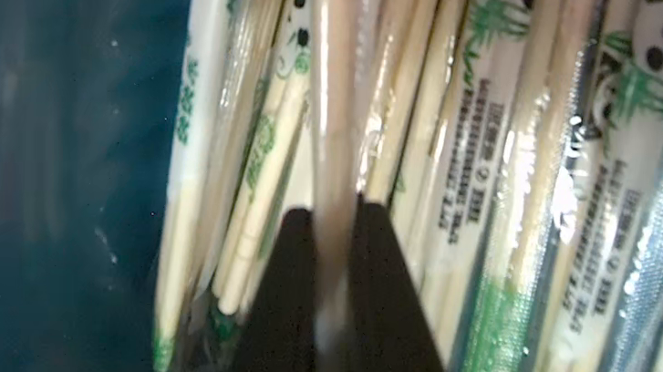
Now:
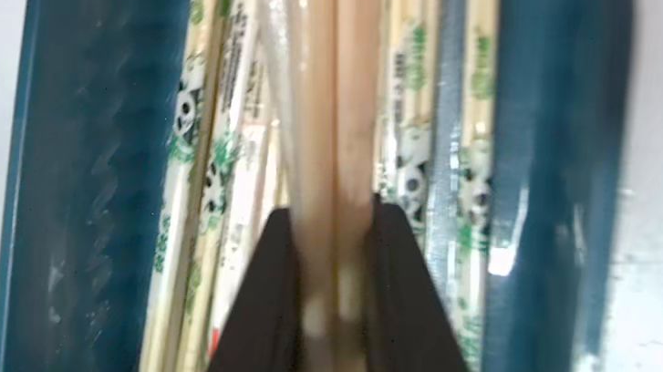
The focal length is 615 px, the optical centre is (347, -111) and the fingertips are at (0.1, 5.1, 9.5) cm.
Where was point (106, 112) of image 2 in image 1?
out of view
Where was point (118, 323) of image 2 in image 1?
[135, 187]
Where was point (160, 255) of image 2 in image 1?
[185, 117]
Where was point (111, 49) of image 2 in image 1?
out of view
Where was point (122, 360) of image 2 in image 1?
[143, 232]
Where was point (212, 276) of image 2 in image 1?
[291, 139]
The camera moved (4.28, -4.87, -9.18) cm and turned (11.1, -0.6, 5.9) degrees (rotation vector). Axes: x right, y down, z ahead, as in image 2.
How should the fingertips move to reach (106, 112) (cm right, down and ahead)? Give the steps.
Same point in image 1: out of view, so can't triangulate
Estimated depth ≈ 21.6 cm
Right of the camera ≈ -8.5 cm
Down from the camera ≈ 7.3 cm
From the fingertips = (right, down, depth) − fingertips = (-8.5, 7.3, 21.6) − (0.1, 5.1, 9.5) = (-8.6, 2.2, 12.1) cm
If I closed now, would that point be between the fingertips? no
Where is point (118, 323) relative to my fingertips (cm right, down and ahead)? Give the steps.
Same point in image 1: (135, 187)
Lens distortion: small, but non-square pixels can throw off triangulation
Estimated depth ≈ 22.6 cm
Right of the camera ≈ -8.4 cm
Down from the camera ≈ 14.9 cm
From the fingertips = (right, down, depth) − fingertips = (-8.4, 14.9, 22.6) − (0.1, 5.1, 9.5) = (-8.5, 9.8, 13.1) cm
If I closed now, would that point be between the fingertips? no
